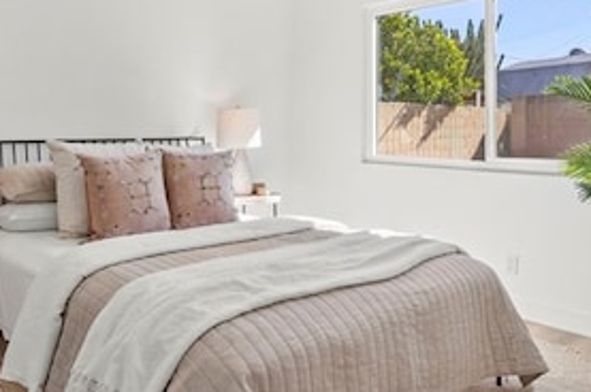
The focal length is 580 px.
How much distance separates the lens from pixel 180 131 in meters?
4.21

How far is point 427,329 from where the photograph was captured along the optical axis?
2243mm

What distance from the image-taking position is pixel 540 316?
3.82 metres

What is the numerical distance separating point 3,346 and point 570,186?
10.9 feet

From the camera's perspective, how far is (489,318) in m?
2.58

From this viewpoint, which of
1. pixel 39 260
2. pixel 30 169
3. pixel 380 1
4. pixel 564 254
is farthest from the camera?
pixel 380 1

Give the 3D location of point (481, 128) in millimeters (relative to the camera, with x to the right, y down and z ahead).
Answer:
(1191, -468, 4051)

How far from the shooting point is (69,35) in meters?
3.47

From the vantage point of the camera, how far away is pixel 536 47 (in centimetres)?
380

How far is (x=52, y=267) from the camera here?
2230 mm

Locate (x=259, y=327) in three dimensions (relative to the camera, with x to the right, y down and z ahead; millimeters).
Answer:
(-123, 382, 1778)

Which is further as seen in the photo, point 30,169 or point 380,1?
point 380,1

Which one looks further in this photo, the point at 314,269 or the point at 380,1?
the point at 380,1

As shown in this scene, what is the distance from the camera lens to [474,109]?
409 cm

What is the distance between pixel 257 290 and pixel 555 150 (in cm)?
252

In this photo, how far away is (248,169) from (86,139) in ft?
4.90

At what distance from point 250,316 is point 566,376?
75.9 inches

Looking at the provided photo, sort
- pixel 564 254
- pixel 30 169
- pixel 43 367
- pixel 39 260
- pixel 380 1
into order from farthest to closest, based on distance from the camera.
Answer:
pixel 380 1 → pixel 564 254 → pixel 30 169 → pixel 39 260 → pixel 43 367

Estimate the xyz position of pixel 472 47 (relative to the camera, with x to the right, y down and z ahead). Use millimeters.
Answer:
(1165, -1024, 4071)

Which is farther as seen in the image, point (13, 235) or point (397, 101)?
point (397, 101)

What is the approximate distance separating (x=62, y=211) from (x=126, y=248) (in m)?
0.75

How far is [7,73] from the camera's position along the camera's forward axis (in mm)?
3215

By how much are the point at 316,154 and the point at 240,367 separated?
339cm
